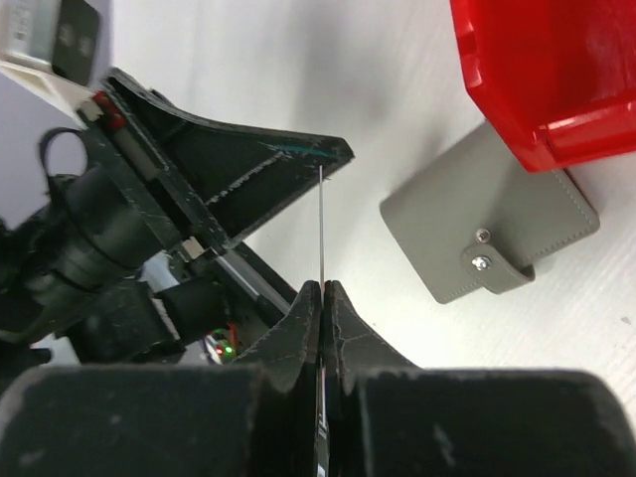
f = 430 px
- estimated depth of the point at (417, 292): 0.299 meters.
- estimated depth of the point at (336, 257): 0.345 meters.
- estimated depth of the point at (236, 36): 0.357 meters.
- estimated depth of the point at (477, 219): 0.238 meters.
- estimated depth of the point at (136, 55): 0.475 meters.
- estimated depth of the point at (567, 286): 0.229 meters.
